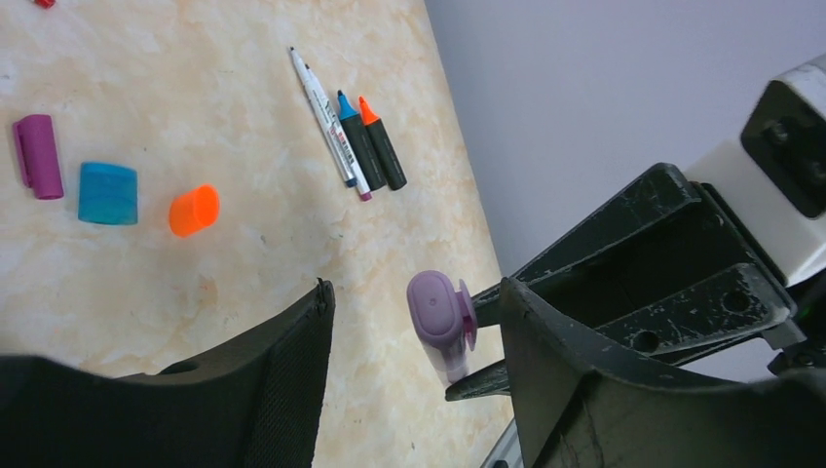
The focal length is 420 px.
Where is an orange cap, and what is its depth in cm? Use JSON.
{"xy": [196, 207], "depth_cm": 24.4}
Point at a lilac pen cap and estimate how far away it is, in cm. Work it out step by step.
Location: (32, 131)
Opposite edges: (30, 115), (45, 199)
Size in the image = sqrt((45 - 30)**2 + (199 - 115)**2) = 85 px
True size ~ 4.2 cm
Depth = focal length * true size / size in the image = 420 * 4.2 / 85 = 20.8 cm
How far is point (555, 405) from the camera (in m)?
0.086
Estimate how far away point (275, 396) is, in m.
0.080
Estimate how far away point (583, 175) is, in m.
0.601
